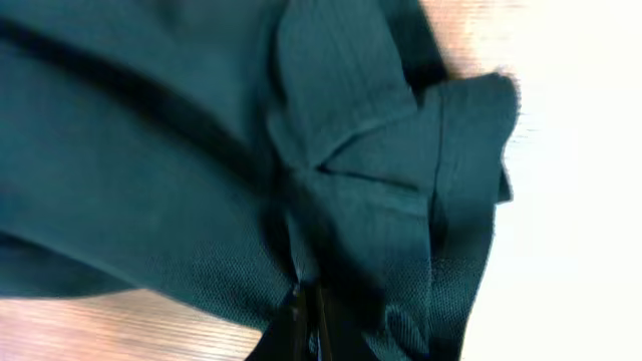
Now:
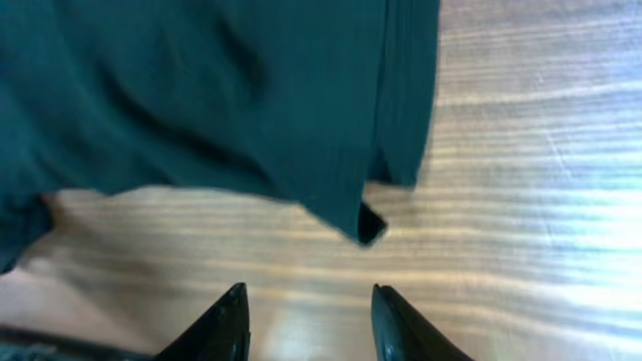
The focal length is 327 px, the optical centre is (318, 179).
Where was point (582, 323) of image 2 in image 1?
out of view
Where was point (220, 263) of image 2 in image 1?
out of view
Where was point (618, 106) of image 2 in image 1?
out of view
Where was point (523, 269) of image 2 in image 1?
out of view
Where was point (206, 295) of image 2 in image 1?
out of view
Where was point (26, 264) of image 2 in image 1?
out of view
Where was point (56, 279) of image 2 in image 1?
out of view
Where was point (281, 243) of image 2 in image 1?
out of view
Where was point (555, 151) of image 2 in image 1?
out of view
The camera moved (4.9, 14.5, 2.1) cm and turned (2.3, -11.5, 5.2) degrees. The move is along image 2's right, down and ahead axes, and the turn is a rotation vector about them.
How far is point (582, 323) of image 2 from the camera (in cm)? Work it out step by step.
In image 1: out of view, so can't triangulate
Depth by eye: about 18.2 cm
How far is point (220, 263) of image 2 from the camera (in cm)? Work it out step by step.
In image 1: out of view, so can't triangulate
Depth by eye: about 26.2 cm
